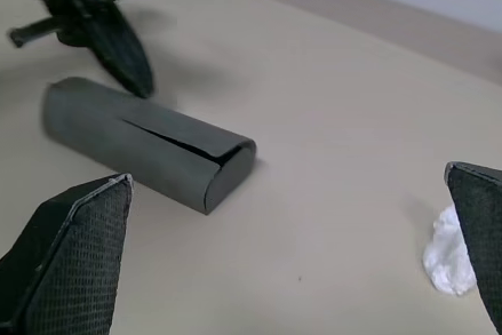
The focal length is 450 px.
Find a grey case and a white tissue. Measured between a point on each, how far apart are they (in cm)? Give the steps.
Grey case: pixel (190, 160), depth ≈ 27.3 cm
White tissue: pixel (447, 264), depth ≈ 24.9 cm
Offset in the image plane ≈ 15.6 cm
Depth offset = 27.3 − 24.9 = 2.4 cm
Straight-line distance = √(offset in the image plane² + depth offset²) = √(15.6² + 2.4²) = 15.8 cm
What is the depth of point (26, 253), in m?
0.063
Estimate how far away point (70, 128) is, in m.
0.318
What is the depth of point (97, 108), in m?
0.311
